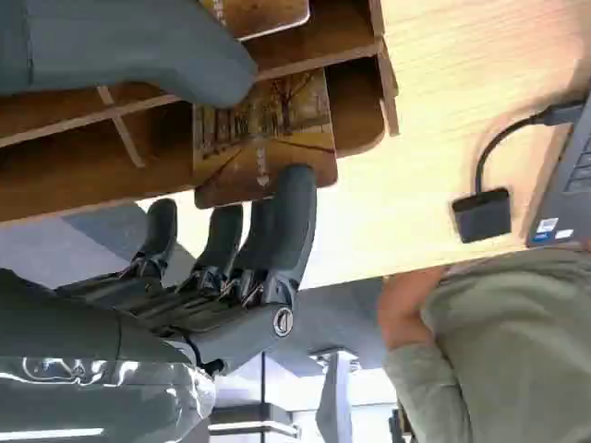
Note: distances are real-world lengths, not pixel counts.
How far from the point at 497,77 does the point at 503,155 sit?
0.091 metres

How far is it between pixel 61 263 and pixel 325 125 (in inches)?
77.12

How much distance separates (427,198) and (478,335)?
450 millimetres

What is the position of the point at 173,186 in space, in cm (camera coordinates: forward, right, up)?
(15.5, -4.8, 1.4)

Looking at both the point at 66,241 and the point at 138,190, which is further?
the point at 66,241

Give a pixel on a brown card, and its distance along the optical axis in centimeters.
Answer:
[263,139], 14.8 centimeters

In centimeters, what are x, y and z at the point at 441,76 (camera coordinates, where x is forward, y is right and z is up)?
(27.6, 10.0, 10.0)

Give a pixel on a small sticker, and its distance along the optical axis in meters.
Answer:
(547, 225), 0.424 meters

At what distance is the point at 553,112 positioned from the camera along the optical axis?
0.295 m

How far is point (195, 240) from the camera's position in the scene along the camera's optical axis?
17.62 inches

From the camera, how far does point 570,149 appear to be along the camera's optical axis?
330 millimetres

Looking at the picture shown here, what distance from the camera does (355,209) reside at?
409 millimetres

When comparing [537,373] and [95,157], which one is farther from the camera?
[537,373]

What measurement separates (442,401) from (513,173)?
460 mm

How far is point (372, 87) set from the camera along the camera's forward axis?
15.9 cm

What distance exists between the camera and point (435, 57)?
26.3 cm

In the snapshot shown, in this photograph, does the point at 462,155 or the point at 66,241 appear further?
the point at 66,241

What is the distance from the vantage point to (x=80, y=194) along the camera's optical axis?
167mm

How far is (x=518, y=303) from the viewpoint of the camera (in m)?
0.738
